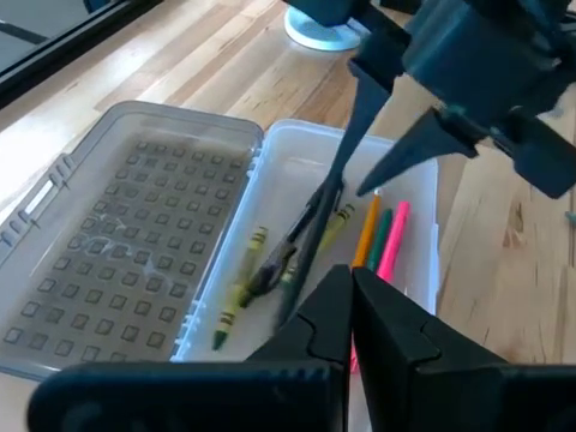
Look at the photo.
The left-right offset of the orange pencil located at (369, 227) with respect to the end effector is one inch to the right.
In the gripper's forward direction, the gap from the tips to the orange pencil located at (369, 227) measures seven inches.
